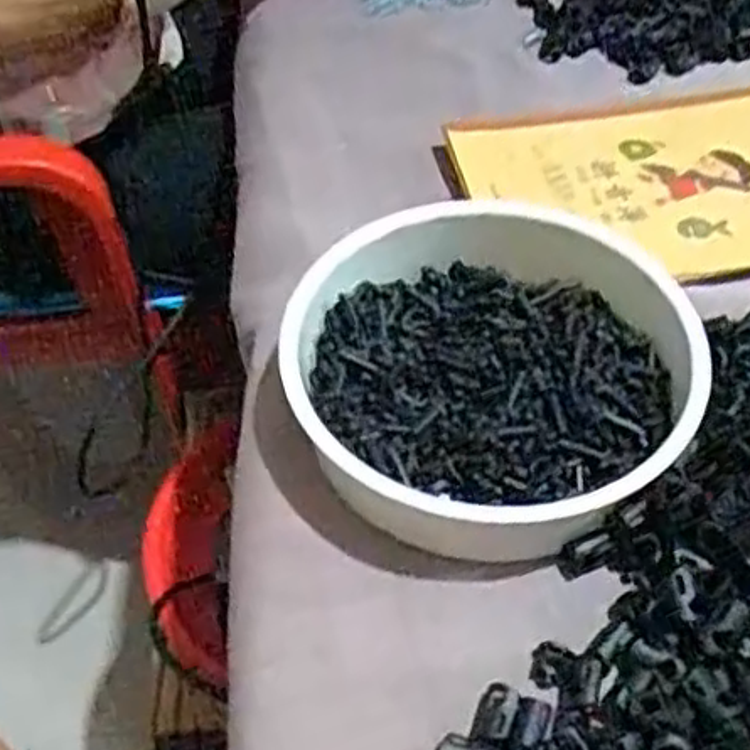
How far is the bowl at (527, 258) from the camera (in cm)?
40.9
